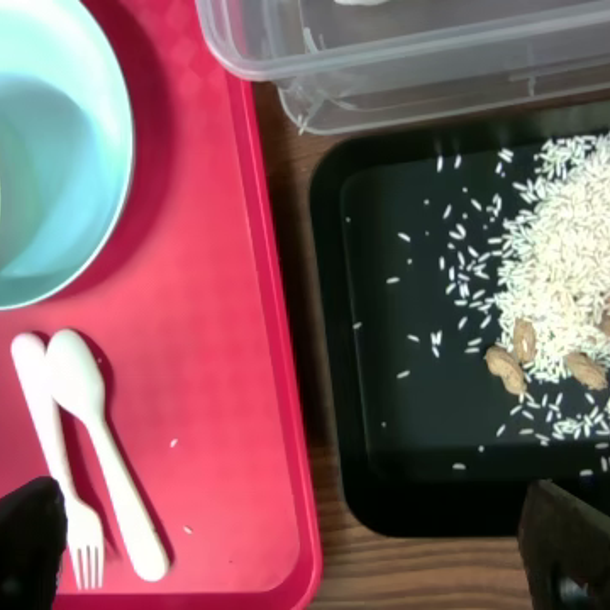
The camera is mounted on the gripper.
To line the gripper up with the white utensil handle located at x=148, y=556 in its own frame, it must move 7.9 inches down.
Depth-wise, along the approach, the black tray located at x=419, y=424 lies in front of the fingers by 6.4 inches.
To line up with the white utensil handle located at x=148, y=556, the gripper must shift left.
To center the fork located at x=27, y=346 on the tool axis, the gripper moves 6.1 inches left and 3.4 inches down.
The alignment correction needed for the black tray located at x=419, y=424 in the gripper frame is 2.6 inches right and 4.1 inches down.
